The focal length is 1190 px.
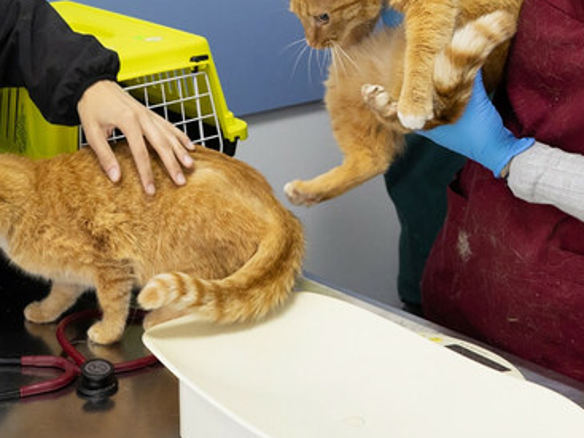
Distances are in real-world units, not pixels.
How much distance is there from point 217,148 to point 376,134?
0.27 metres

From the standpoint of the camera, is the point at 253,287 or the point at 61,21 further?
the point at 61,21

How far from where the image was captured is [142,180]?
4.87ft

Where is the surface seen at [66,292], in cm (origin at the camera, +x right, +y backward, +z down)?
(-31, -162, 10)

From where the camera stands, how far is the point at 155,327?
1.32 meters

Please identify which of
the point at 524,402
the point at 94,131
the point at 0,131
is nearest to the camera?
the point at 524,402

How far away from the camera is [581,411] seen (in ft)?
3.93

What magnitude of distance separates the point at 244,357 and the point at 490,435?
0.92 feet

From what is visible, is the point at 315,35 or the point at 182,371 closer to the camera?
the point at 182,371

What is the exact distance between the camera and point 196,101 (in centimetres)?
179

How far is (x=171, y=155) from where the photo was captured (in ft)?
4.94

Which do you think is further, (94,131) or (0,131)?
(0,131)

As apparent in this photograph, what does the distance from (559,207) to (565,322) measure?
0.15m

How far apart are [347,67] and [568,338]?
0.46m

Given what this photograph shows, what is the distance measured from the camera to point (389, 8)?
1.61m

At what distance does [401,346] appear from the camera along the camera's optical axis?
132 cm

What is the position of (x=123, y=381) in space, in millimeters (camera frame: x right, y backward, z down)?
(-209, -1471, 200)

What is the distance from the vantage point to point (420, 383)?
125cm

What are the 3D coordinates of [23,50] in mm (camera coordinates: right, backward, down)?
(-371, -1605, -233)

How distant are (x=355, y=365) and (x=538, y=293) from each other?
378 mm

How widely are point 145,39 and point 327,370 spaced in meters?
0.70

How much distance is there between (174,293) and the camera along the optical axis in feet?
4.30

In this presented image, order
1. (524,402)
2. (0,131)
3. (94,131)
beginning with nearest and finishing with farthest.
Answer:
(524,402), (94,131), (0,131)
